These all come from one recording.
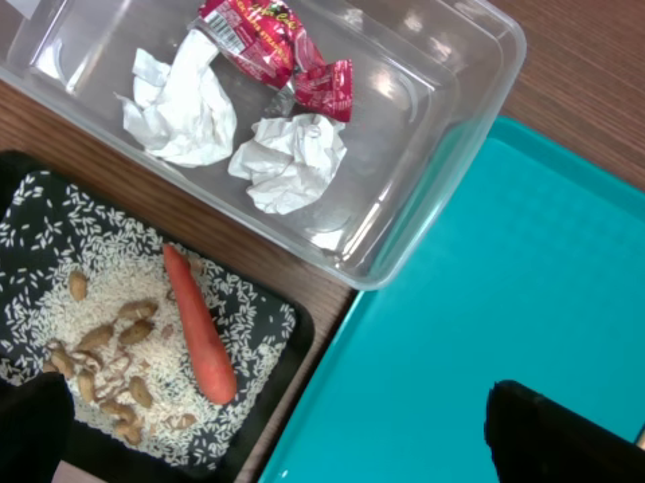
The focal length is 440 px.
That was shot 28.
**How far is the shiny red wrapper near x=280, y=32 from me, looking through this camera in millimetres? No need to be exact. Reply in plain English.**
320 millimetres, roughly.

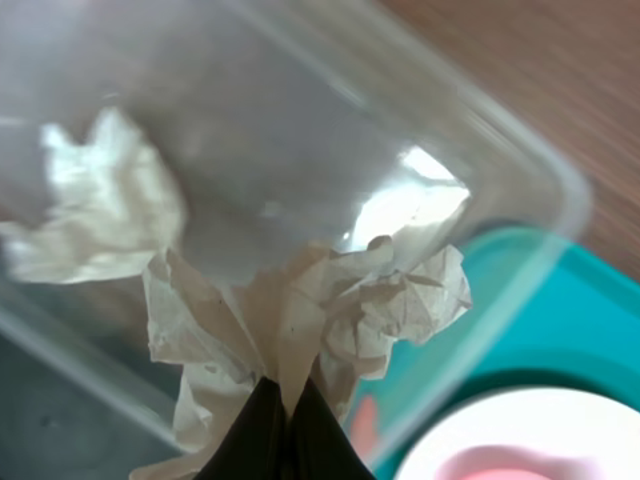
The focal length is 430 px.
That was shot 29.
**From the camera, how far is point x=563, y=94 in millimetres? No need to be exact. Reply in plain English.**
Looks like 259 millimetres.

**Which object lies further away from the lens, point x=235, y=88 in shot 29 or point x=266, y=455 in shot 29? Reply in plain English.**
My answer is point x=235, y=88 in shot 29.

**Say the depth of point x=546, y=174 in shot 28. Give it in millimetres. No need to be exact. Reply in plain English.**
383 millimetres.

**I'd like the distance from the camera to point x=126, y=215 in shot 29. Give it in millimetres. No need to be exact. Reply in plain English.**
Its depth is about 227 millimetres.

